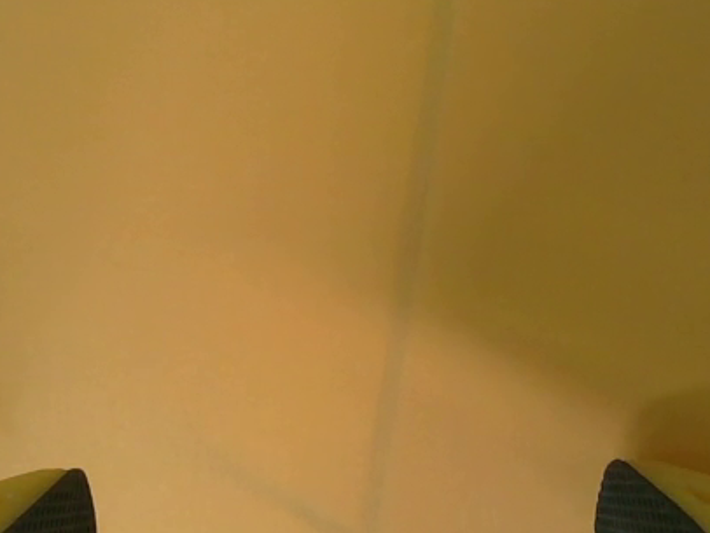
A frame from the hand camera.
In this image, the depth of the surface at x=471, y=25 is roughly 0.104 metres.
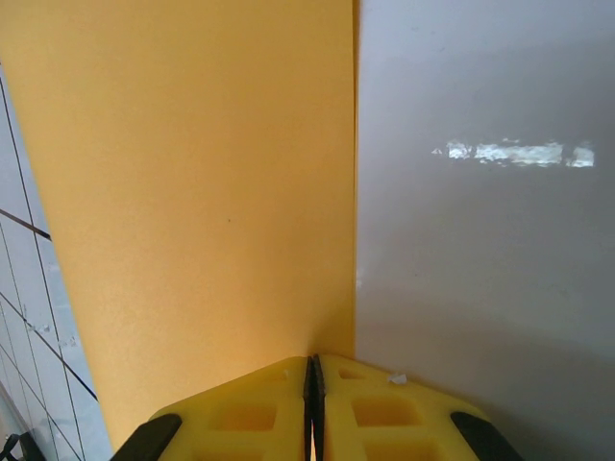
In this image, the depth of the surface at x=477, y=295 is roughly 0.064 metres.
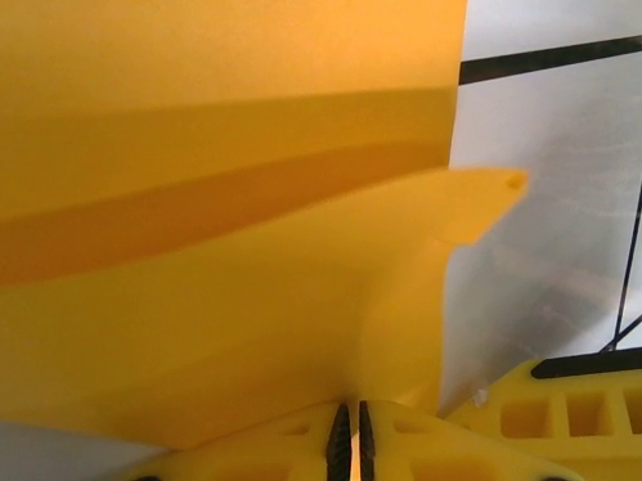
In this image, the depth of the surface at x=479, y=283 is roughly 0.110 metres.
